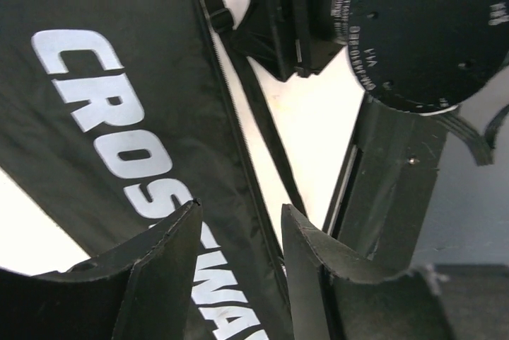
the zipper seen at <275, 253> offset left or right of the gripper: Right by 0.030 m
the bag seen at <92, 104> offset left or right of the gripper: Left by 0.120 m
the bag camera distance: 0.238 m
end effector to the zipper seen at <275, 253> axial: 0.055 m
